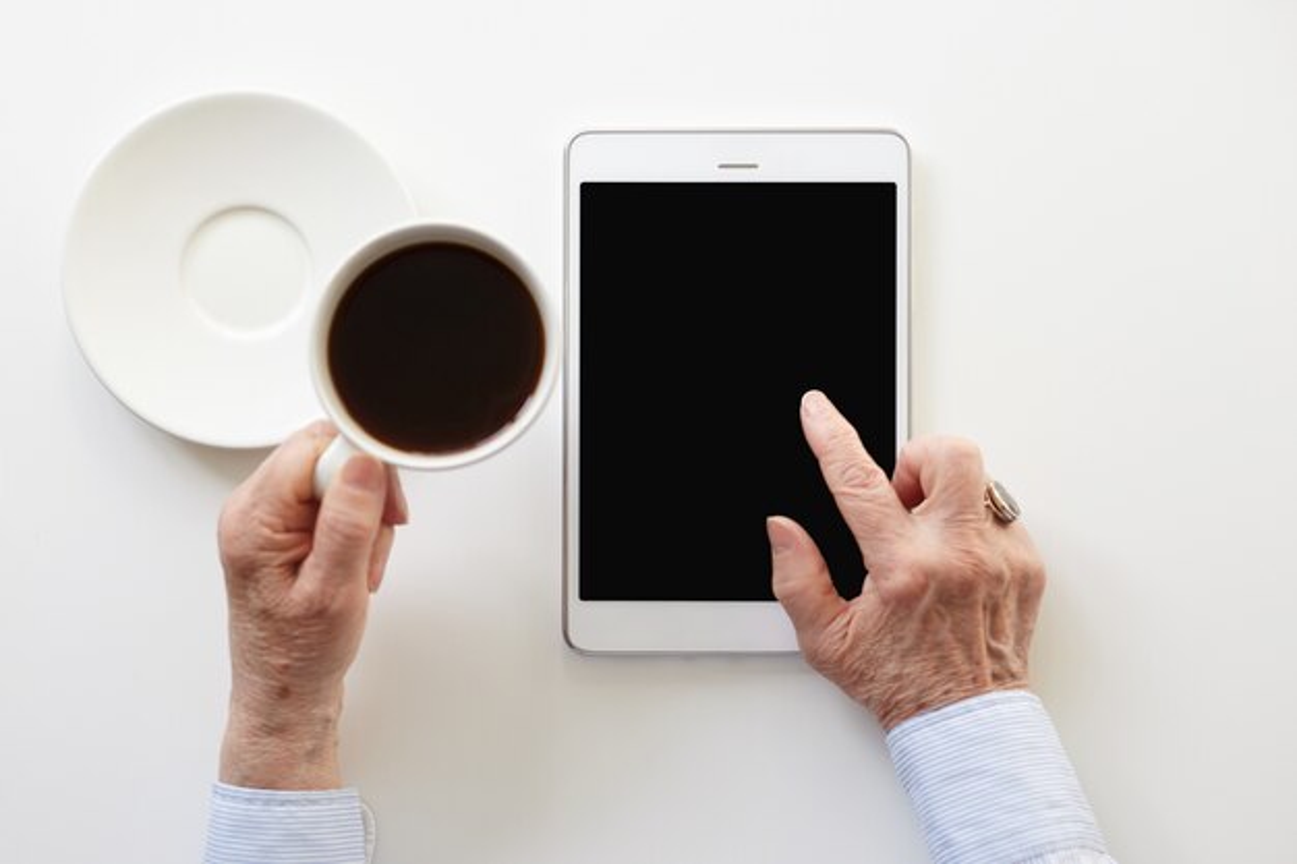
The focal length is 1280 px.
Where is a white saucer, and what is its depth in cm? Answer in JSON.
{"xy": [218, 260], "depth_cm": 50.8}
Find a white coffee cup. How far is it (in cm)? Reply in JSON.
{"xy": [429, 349], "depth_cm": 43.2}
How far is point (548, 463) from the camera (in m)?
0.521
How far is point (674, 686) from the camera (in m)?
0.522
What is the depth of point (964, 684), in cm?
48.6
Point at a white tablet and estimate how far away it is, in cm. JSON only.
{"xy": [722, 367], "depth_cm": 51.2}
